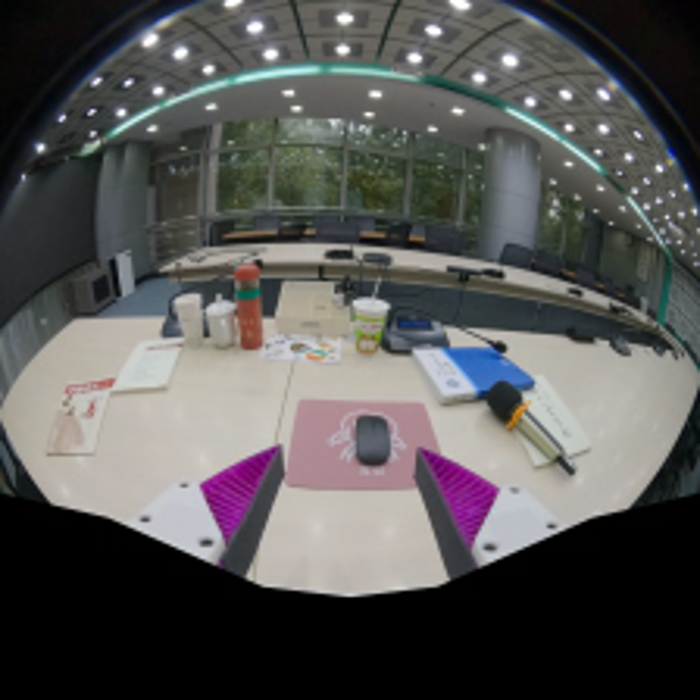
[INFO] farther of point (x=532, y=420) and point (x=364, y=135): Point (x=364, y=135).
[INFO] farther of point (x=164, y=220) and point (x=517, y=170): Point (x=164, y=220).
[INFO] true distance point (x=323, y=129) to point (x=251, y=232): 2.62 meters.
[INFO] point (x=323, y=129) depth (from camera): 3.94 meters.
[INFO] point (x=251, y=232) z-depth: 3.74 meters.
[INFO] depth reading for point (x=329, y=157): 4.29 meters.
